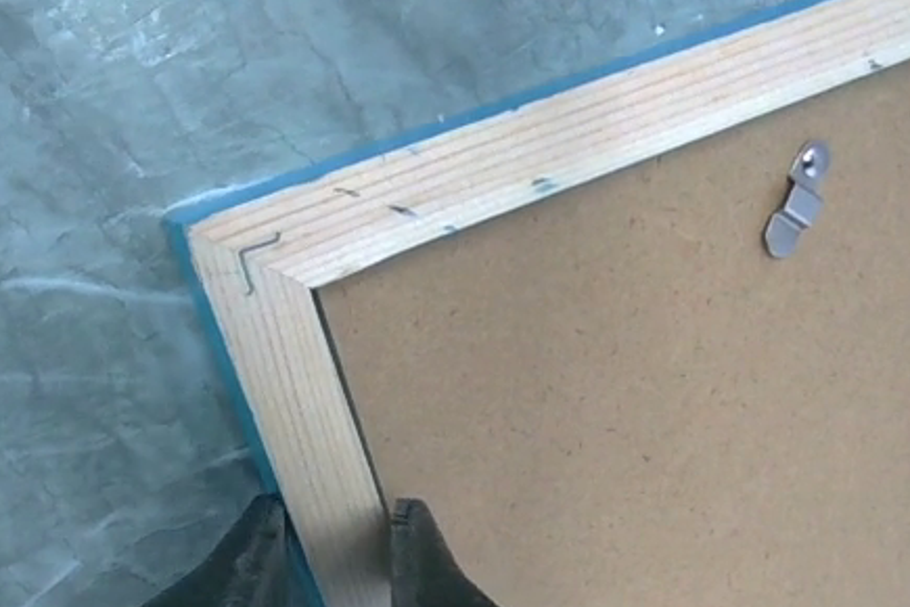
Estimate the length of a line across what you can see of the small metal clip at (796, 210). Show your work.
True size ≈ 2.2 cm
Endpoints: (778, 256), (823, 145)
Apparent size = √((823 − 778)² + (256 − 145)²) = 120 px
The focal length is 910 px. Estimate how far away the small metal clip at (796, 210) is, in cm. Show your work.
Depth = focal length × true size ÷ apparent size = 910 × 2.2 ÷ 120 = 16.7 cm
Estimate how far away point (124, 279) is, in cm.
14.3
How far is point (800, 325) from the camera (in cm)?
17.8
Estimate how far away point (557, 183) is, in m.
0.148
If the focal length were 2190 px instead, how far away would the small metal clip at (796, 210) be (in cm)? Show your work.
Depth = focal length × true size ÷ apparent size = 2190 × 2.2 ÷ 120 = 40.1 cm
